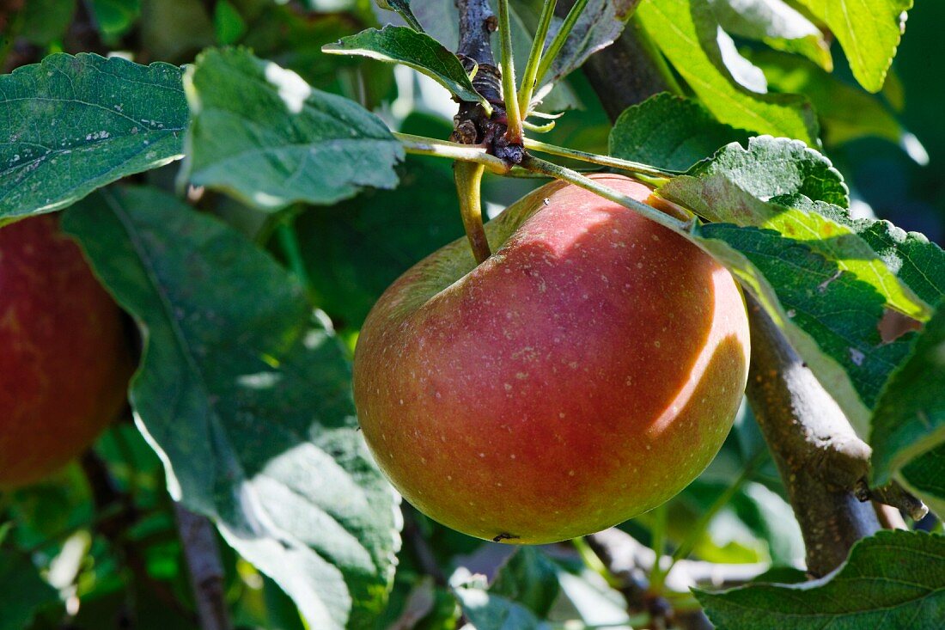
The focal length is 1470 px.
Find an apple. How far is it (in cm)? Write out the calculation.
Location: (551, 370)
Edges: (368, 444), (739, 291)
Size in the image = √((739 - 368)² + (444 - 291)²) = 401 px
Physical size ≈ 7.8 cm
Distance = focal length × physical size / size in the image = 1470 × 7.8 / 401 = 28.6 cm
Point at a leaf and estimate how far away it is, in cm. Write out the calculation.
Location: (769, 198)
Edges: (707, 161), (928, 308)
Size in the image = √((928 - 707)² + (308 - 161)²) = 265 px
Physical size ≈ 5.1 cm
Distance = focal length × physical size / size in the image = 1470 × 5.1 / 265 = 28.3 cm
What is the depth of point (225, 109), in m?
0.24
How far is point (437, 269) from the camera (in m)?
0.32
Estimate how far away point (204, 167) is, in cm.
22.9
